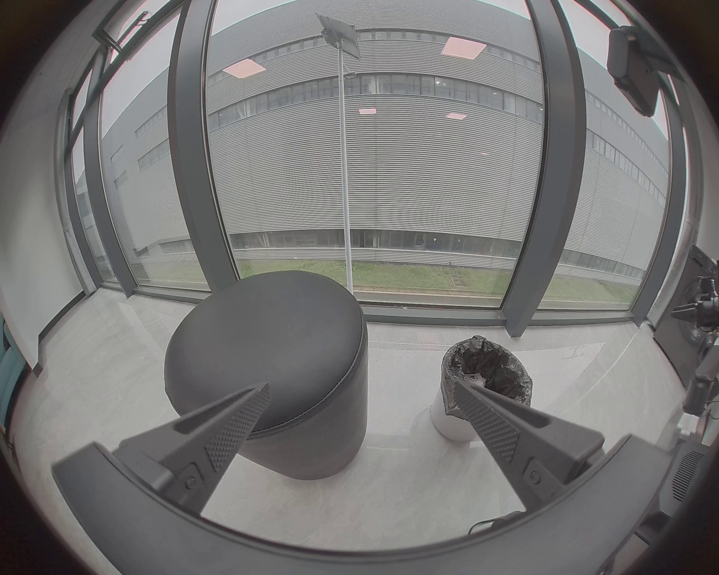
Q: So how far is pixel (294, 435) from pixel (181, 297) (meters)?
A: 1.444
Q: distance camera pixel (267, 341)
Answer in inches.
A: 8.5
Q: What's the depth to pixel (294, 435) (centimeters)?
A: 16.7
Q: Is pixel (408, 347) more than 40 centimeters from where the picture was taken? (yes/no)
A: Yes
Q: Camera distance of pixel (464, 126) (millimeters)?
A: 508
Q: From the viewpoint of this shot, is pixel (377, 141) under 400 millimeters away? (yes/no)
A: No
